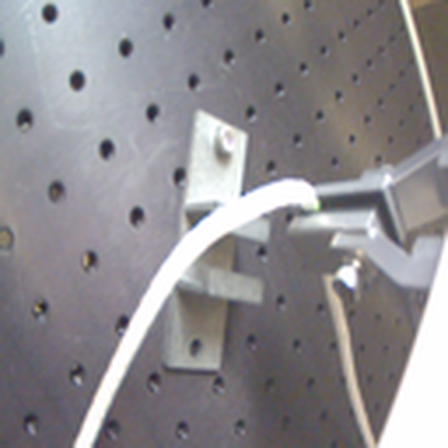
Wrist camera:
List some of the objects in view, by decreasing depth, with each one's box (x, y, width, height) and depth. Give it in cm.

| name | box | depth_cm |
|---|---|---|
| metal screw | [217, 126, 21, 32] | 16.9 |
| grey metal bracket | [164, 112, 106, 259] | 16.2 |
| black perforated metal board | [0, 0, 430, 448] | 13.9 |

